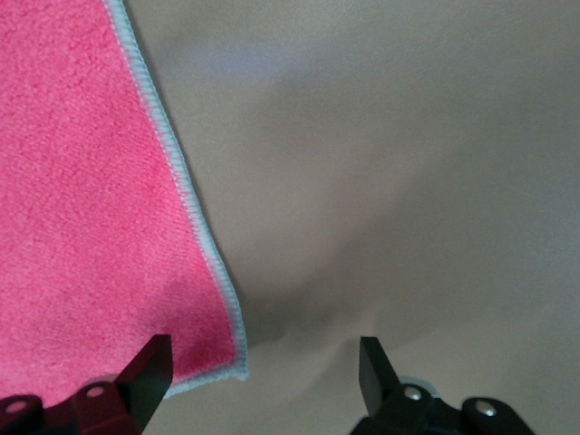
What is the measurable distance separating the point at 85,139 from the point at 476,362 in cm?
19.4

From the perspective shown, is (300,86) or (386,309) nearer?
(300,86)

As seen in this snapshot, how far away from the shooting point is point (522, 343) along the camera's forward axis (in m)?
0.16

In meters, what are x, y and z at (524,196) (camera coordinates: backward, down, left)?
(-0.148, -0.010, -0.099)

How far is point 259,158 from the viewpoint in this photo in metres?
0.14

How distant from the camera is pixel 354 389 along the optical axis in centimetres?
16.3

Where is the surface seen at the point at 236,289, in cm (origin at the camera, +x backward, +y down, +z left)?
(-14.8, 3.0, 2.3)

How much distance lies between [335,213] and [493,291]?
0.08 metres

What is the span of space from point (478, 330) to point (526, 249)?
0.139ft

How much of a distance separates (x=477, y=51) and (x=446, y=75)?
0.01 m

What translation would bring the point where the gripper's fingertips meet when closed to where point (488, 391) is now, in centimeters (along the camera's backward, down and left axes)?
(-0.4, 2.4, -10.6)

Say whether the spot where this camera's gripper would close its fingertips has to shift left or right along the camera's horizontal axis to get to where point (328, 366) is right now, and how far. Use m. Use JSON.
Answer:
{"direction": "right", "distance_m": 0.027}

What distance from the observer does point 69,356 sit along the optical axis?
0.489 ft

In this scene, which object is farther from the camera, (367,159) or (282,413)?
(282,413)

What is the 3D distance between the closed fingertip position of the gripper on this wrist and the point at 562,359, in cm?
14.1

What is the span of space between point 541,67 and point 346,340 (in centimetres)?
13.8

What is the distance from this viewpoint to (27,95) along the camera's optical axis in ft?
0.41

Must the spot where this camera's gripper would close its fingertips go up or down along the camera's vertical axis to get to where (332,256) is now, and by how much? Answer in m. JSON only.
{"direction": "up", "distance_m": 0.044}

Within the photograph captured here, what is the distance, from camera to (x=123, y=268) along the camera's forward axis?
14.2 centimetres

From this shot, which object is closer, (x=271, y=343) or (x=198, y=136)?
(x=198, y=136)

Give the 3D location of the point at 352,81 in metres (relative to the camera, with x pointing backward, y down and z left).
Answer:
(-0.134, -0.053, -0.023)

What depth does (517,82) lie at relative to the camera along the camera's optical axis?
0.14 metres

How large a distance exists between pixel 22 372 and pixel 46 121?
4.20 inches

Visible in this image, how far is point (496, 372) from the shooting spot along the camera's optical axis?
166mm

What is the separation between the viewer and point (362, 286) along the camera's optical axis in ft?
0.50
